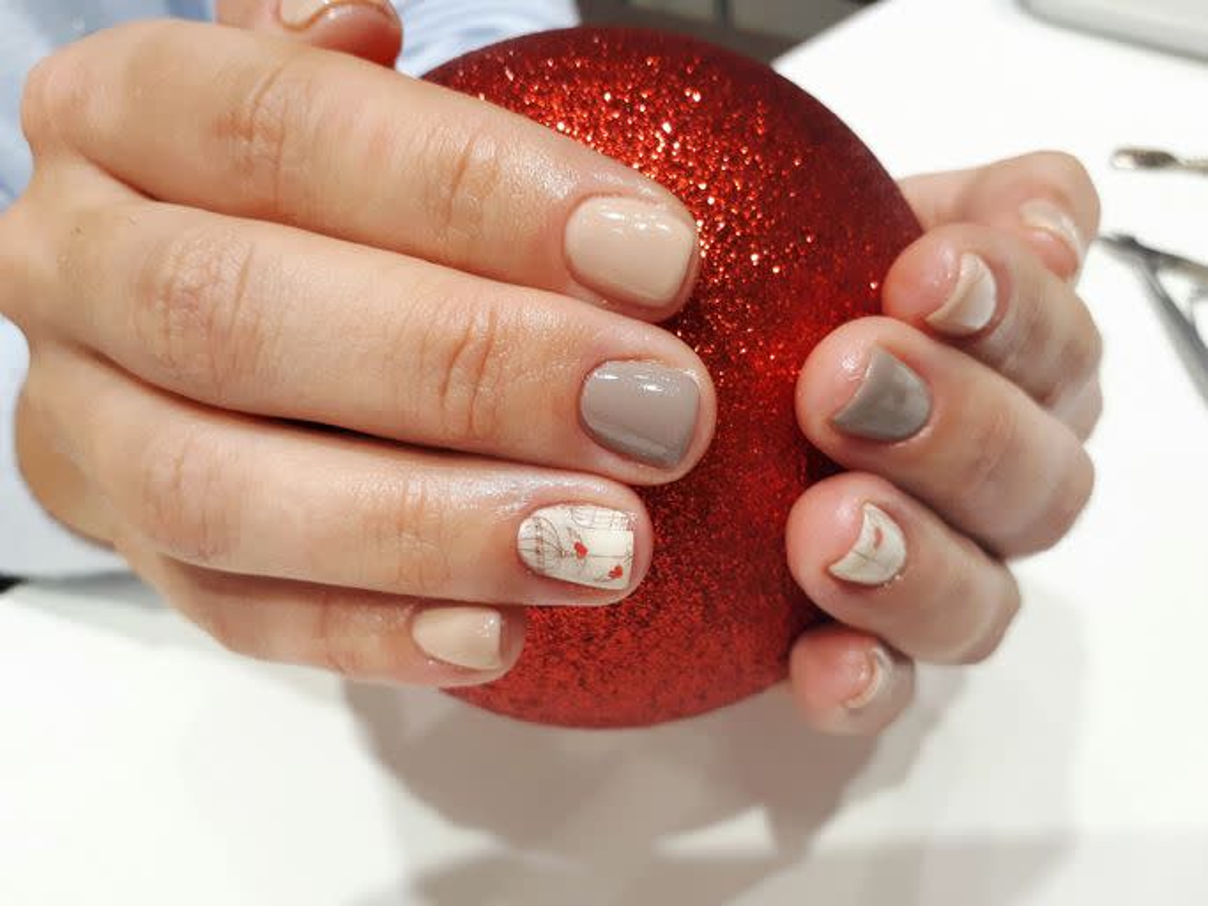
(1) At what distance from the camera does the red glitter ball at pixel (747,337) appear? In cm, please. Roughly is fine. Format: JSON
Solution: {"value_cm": 22}
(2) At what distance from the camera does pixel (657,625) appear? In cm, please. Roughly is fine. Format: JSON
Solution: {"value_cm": 23}
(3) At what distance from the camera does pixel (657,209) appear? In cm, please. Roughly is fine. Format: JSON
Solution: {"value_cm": 21}
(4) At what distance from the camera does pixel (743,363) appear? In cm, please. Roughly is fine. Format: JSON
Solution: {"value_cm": 22}
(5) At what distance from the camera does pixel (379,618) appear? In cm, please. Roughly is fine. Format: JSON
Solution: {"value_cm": 23}
